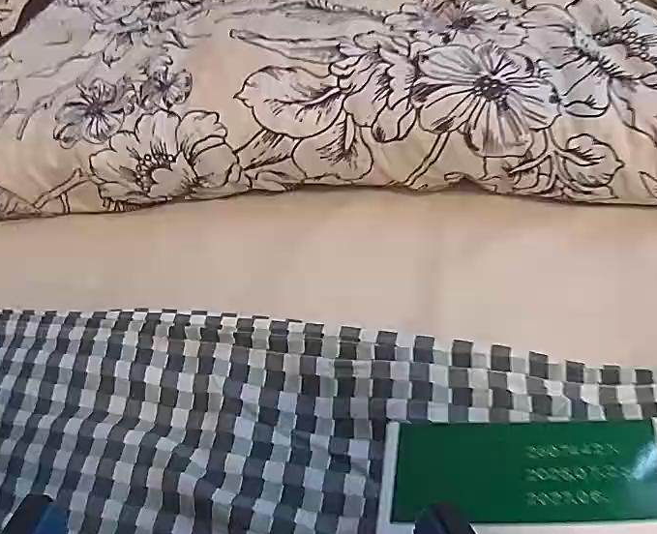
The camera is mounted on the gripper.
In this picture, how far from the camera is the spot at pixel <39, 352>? 320 mm.
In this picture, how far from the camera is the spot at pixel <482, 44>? 362 mm.
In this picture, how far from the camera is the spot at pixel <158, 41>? 459 mm.
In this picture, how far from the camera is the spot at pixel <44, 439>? 279 mm.
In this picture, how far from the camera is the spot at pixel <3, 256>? 412 mm.
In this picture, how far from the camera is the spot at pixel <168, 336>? 315 mm.
